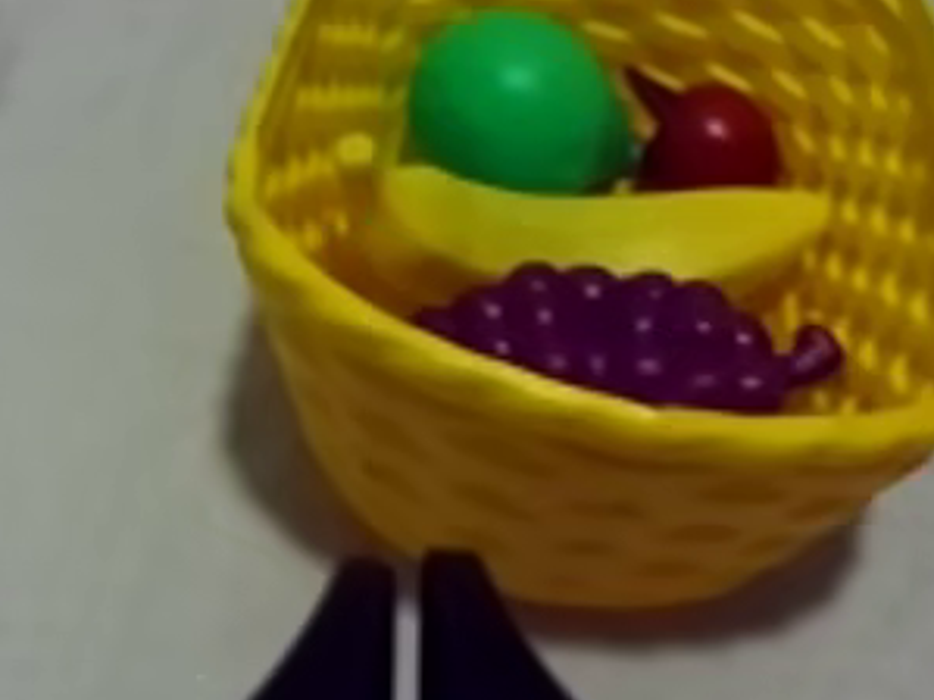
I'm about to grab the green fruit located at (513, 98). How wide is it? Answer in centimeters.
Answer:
6.6
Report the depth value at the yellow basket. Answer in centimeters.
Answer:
24.8
